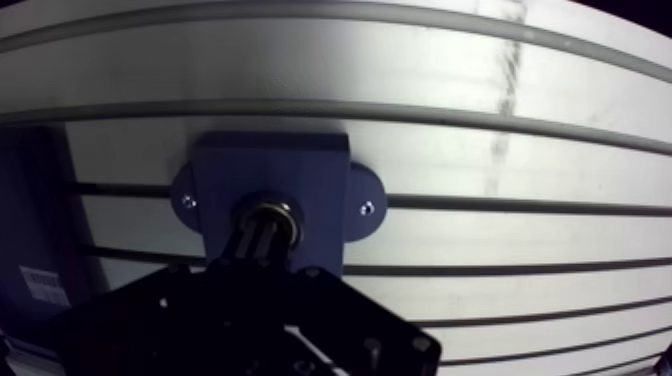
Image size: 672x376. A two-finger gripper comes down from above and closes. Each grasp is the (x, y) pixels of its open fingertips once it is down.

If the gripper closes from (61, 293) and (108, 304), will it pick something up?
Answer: No

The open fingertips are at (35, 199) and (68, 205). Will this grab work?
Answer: Yes

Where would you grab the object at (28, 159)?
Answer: [[27, 204], [88, 245]]

